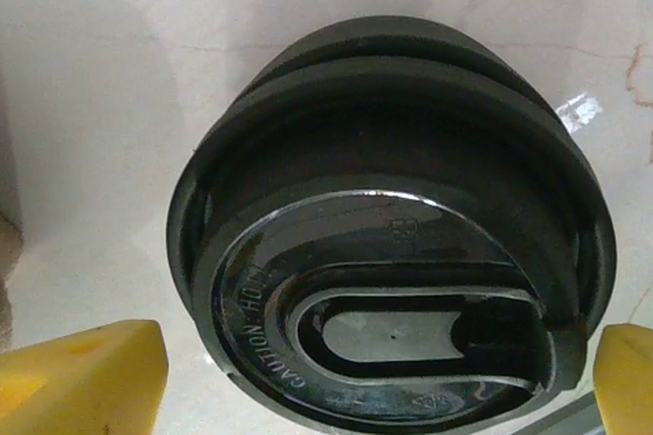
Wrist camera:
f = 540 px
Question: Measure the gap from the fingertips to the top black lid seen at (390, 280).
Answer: The gap between the jaw tips and the top black lid seen at (390, 280) is about 13 mm.

